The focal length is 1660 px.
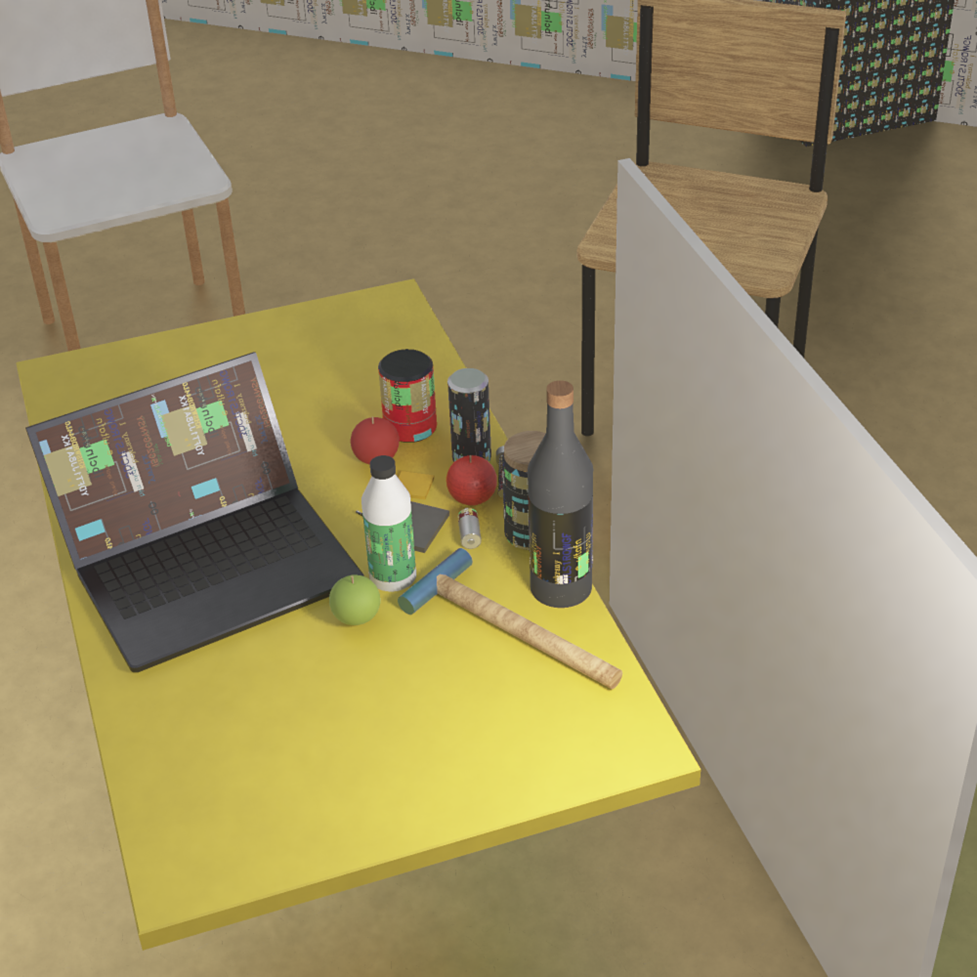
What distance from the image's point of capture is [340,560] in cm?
206.8

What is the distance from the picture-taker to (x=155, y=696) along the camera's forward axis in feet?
6.281

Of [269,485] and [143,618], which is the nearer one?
[143,618]

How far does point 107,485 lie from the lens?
81.78 inches

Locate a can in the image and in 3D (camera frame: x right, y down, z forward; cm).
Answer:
(469,413), at (-2.5, -9.7, 215.4)

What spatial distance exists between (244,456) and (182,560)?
0.164 metres

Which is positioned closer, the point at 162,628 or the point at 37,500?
the point at 162,628

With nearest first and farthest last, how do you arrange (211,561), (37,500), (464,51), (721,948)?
(211,561) < (721,948) < (37,500) < (464,51)

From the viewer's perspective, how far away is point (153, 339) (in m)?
2.483

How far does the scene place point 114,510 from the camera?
208.4 cm

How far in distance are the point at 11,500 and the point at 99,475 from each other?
1531 mm

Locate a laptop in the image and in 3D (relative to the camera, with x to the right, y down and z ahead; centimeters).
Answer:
[186, 512], at (-38.7, 3.1, 212.2)

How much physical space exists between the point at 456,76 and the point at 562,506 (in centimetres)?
335.3

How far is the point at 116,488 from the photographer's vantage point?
6.831ft

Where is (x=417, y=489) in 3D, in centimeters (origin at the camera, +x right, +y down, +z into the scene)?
(-9.3, 0.2, 218.0)

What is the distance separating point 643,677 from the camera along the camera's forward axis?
1.912m

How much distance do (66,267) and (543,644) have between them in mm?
2672

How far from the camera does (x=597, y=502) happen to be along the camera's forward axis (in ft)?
11.294

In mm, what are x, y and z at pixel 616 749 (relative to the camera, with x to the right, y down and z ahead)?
(142, 289, 1829)
